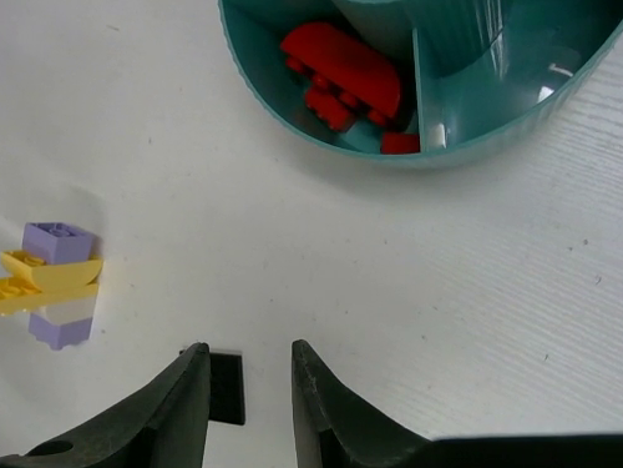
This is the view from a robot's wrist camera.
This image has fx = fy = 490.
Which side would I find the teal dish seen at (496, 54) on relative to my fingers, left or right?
Right
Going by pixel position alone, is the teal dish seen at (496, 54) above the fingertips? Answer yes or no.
Yes
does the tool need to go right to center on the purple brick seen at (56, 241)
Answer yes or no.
No
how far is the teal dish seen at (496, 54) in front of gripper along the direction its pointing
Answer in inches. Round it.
5 inches
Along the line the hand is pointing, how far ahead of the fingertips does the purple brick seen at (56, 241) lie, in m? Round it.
0.15 meters
